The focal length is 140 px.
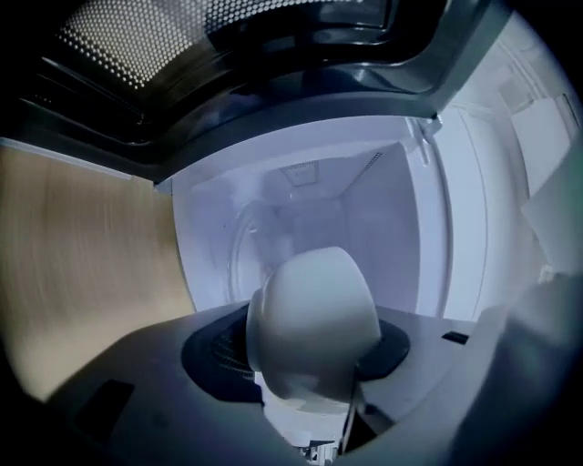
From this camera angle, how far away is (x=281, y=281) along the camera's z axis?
0.248ft

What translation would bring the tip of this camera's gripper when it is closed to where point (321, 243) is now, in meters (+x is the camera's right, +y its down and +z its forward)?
(0.063, -0.024, 0.231)

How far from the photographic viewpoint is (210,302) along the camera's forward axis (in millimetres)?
111

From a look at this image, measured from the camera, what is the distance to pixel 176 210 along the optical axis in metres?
0.10

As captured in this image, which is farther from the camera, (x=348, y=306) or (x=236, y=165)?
(x=236, y=165)

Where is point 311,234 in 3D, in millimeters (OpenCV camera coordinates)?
(48, 6, 344)

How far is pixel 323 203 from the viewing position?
32.6cm

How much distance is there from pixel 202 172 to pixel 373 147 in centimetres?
13.2

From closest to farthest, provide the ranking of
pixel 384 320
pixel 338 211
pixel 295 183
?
1. pixel 384 320
2. pixel 295 183
3. pixel 338 211

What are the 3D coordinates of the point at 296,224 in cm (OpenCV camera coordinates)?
(0.9, -1.9, 34.4)

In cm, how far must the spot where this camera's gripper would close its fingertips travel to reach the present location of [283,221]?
24.9

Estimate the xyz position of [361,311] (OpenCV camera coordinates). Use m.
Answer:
(0.037, 0.044, 0.064)

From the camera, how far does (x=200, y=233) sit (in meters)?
0.11

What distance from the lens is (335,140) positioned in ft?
0.26

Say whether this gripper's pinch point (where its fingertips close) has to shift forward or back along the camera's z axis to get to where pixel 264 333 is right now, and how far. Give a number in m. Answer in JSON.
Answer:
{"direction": "back", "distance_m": 0.044}

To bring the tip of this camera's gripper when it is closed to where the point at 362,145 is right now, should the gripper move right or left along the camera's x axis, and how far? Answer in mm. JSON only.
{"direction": "right", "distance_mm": 41}

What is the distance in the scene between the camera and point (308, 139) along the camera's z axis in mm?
79

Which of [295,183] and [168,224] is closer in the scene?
[168,224]

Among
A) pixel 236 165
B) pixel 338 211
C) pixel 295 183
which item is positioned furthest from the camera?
pixel 338 211

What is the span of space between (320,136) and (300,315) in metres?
0.11

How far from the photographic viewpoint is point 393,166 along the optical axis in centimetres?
9.3

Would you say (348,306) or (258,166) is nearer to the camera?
(348,306)

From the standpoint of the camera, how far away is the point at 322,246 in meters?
0.34

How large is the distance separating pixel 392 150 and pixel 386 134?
24 mm

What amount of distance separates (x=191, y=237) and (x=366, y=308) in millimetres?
142

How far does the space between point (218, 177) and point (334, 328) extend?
13.4 centimetres

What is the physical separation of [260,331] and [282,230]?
11.00 inches
